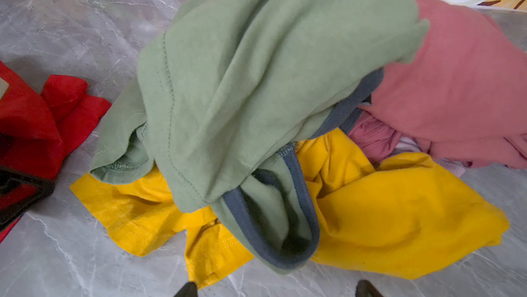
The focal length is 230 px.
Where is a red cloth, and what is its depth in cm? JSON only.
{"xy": [476, 98], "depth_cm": 21.4}
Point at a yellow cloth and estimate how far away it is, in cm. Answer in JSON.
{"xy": [404, 219], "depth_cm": 17.2}
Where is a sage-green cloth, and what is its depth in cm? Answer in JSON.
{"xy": [272, 45], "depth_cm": 13.0}
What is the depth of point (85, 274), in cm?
22.6
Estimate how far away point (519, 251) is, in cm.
21.7
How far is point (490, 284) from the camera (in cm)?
20.7
